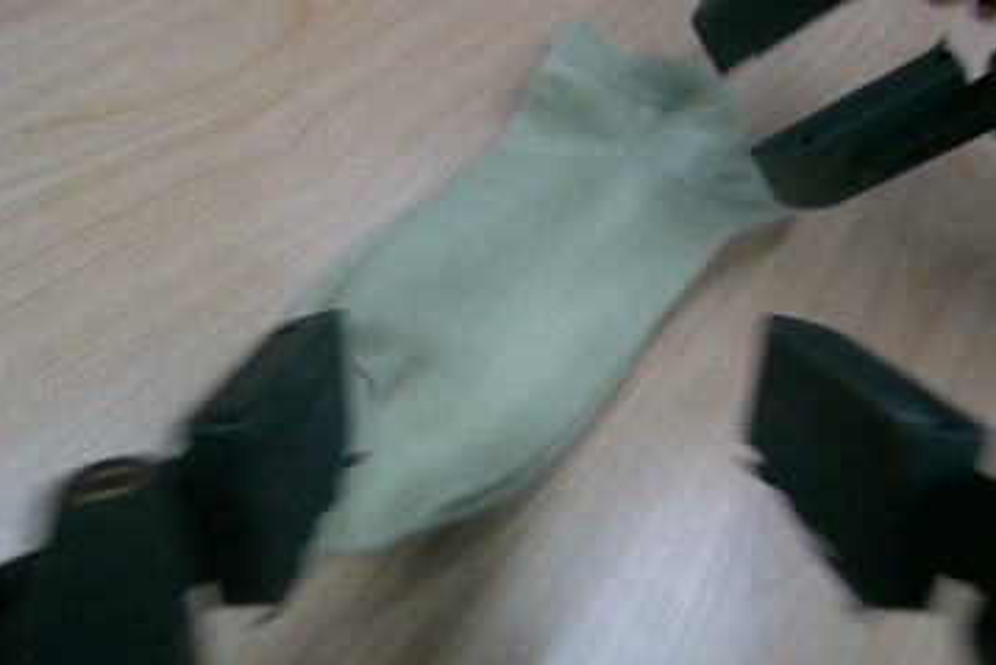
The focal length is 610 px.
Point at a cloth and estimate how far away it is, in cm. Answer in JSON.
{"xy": [504, 293], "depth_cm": 17.4}
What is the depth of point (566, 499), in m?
0.150
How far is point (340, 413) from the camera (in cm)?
9.0
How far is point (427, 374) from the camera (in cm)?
15.8
